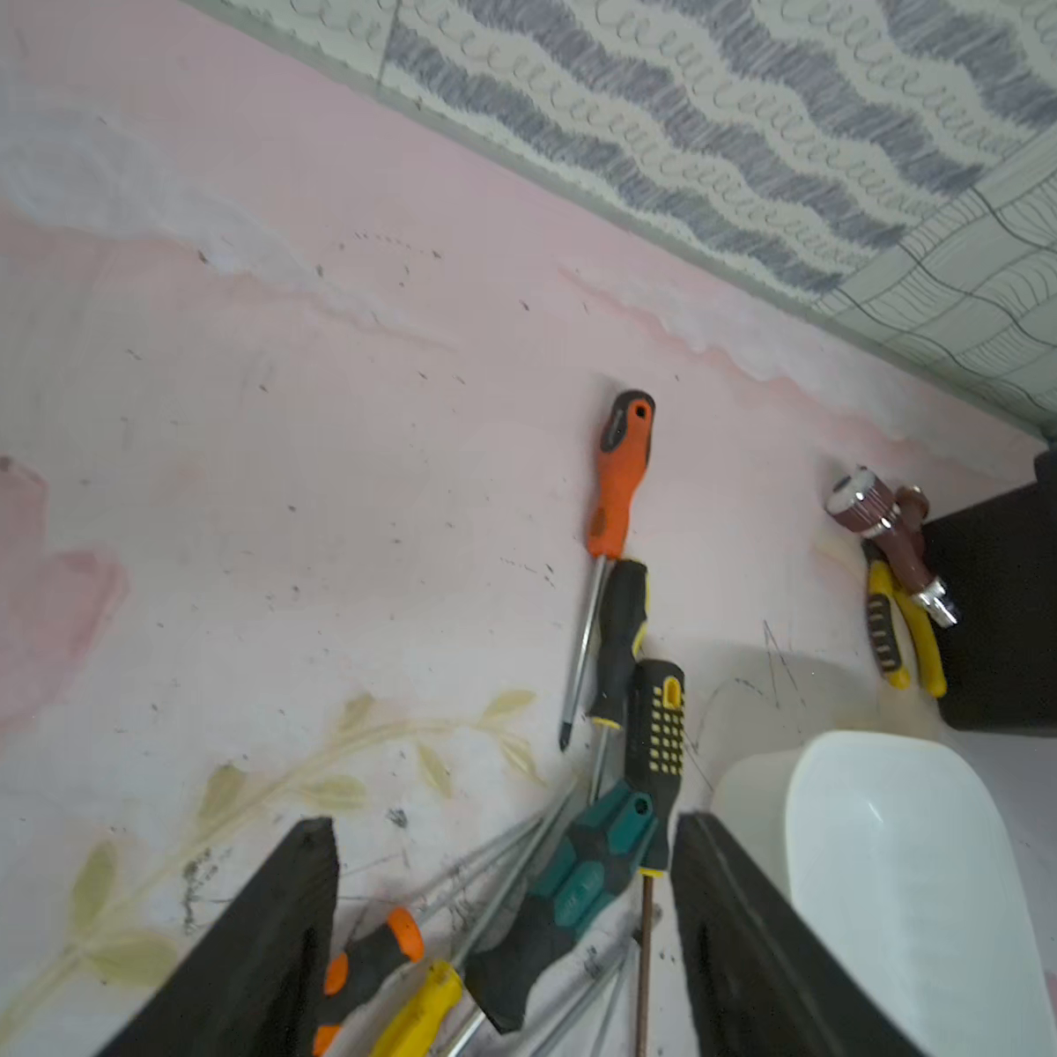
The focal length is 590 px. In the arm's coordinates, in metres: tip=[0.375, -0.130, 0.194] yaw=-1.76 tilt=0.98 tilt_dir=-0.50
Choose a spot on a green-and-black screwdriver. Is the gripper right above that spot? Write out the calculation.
Green-and-black screwdriver: pixel (583, 878)
Where the gripper would land: (326, 830)
Offset right in the image ≈ 0.099 m
Offset up in the image ≈ -0.017 m
Image right, in the arm's axes = (cos(yaw), sin(yaw)) = (cos(-1.76), sin(-1.76)) = (-0.188, -0.982)
Image up, in the arm's axes = (-sin(yaw), cos(yaw)) = (0.982, -0.188)
Move = offset right * image right + offset up * image up = 0.099 * (-0.188, -0.982) + (-0.017) * (0.982, -0.188) = (-0.035, -0.094) m
Target = tip + move = (0.375, -0.130) + (-0.035, -0.094) = (0.340, -0.224) m
Distance to move = sqrt((-0.035)^2 + (-0.094)^2) = 0.100 m
Lined up (within 0.02 m)? 0.100 >= 0.02, so no
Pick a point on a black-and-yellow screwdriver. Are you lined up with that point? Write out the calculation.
Black-and-yellow screwdriver: pixel (654, 724)
Where the gripper would land: (326, 830)
Offset right in the image ≈ 0.147 m
Offset up in the image ≈ 0.042 m
Image right, in the arm's axes = (cos(yaw), sin(yaw)) = (cos(-1.76), sin(-1.76)) = (-0.188, -0.982)
Image up, in the arm's axes = (-sin(yaw), cos(yaw)) = (0.982, -0.188)
Move = offset right * image right + offset up * image up = 0.147 * (-0.188, -0.982) + 0.042 * (0.982, -0.188) = (0.014, -0.152) m
Target = tip + move = (0.375, -0.130) + (0.014, -0.152) = (0.389, -0.282) m
Distance to move = sqrt(0.014^2 + (-0.152)^2) = 0.153 m
Lined up (within 0.02 m)? 0.153 >= 0.02, so no
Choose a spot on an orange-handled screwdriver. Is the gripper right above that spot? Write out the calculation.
Orange-handled screwdriver: pixel (623, 477)
Where the gripper would land: (326, 830)
Offset right in the image ≈ 0.142 m
Offset up in the image ≈ 0.169 m
Image right, in the arm's axes = (cos(yaw), sin(yaw)) = (cos(-1.76), sin(-1.76)) = (-0.188, -0.982)
Image up, in the arm's axes = (-sin(yaw), cos(yaw)) = (0.982, -0.188)
Move = offset right * image right + offset up * image up = 0.142 * (-0.188, -0.982) + 0.169 * (0.982, -0.188) = (0.139, -0.171) m
Target = tip + move = (0.375, -0.130) + (0.139, -0.171) = (0.514, -0.301) m
Distance to move = sqrt(0.139^2 + (-0.171)^2) = 0.220 m
Lined up (within 0.02 m)? 0.220 >= 0.02, so no
